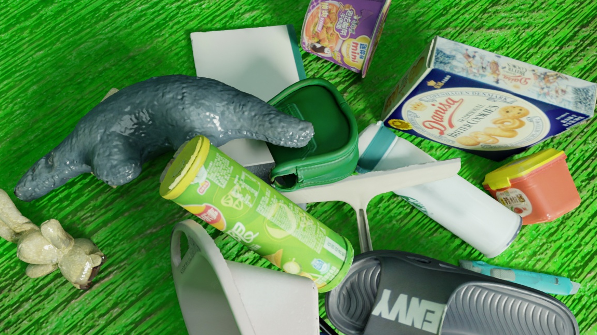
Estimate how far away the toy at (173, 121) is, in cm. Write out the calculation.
Edge pixels: (14, 189), (312, 125)
Actual span across the line of sight: about 35.4 cm
Span in the image = sqrt((312 - 14)^2 + (189 - 125)^2) = 305 px
Focal length: about 480 px
Distance from the camera = focal length * actual span / span in the image = 480 * 35.4 / 305 = 55.7 cm
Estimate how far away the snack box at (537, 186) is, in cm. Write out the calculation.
Edge pixels: (483, 185), (566, 157)
Actual span across the line of sight: about 11.3 cm
Span in the image = sqrt((566 - 483)^2 + (185 - 157)^2) = 88 px
Distance from the camera = focal length * actual span / span in the image = 480 * 11.3 / 88 = 61.6 cm
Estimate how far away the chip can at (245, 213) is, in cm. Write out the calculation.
Edge pixels: (172, 159), (349, 268)
Actual span across the line of sight: about 21.8 cm
Span in the image = sqrt((349 - 172)^2 + (268 - 159)^2) = 208 px
Distance from the camera = focal length * actual span / span in the image = 480 * 21.8 / 208 = 50.3 cm
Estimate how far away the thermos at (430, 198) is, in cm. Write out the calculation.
Edge pixels: (358, 138), (511, 243)
Actual span across the line of sight: about 23.8 cm
Span in the image = sqrt((511 - 358)^2 + (243 - 138)^2) = 186 px
Distance from the camera = focal length * actual span / span in the image = 480 * 23.8 / 186 = 61.4 cm
